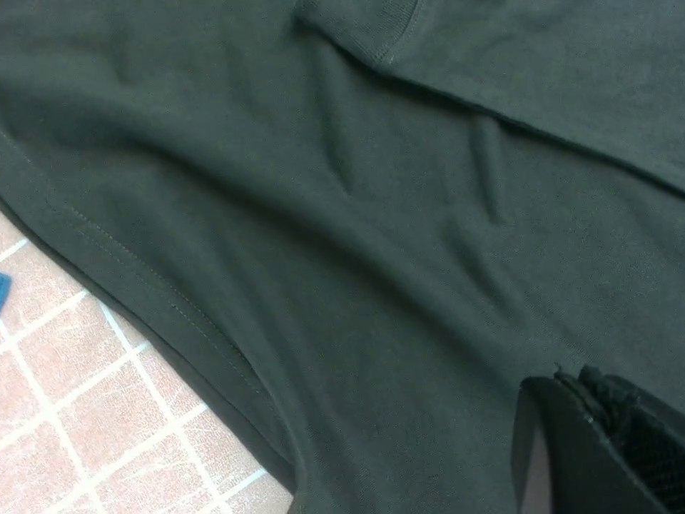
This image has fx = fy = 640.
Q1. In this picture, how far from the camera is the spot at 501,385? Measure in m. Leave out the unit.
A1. 0.295

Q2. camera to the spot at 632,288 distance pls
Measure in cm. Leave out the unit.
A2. 30.2

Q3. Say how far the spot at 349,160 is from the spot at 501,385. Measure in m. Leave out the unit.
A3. 0.129

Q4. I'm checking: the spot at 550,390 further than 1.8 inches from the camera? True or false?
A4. true

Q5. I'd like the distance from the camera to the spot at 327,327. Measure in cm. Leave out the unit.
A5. 30.5

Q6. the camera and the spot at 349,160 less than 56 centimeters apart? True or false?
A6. true

